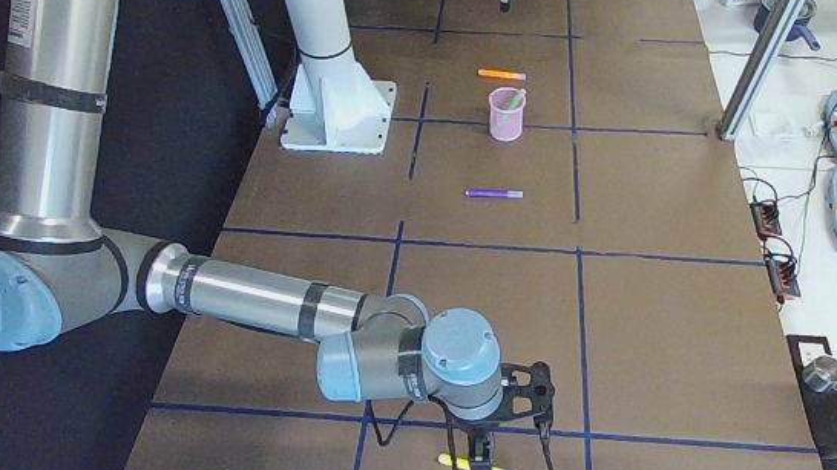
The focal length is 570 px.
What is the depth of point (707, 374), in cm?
107.7
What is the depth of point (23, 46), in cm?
54.1
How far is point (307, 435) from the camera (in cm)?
100.7
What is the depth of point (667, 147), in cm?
143.1
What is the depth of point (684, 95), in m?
1.548
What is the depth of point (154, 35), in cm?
108.9
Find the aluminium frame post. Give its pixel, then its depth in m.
(776, 40), 1.201 m
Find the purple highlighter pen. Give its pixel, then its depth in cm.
(498, 193), 132.9 cm
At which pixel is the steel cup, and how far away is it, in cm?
(822, 372), 108.6 cm
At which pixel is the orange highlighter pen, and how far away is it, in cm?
(489, 72), 158.7 cm
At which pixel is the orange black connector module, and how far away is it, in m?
(765, 215), 1.387 m
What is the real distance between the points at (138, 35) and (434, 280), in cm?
71.9
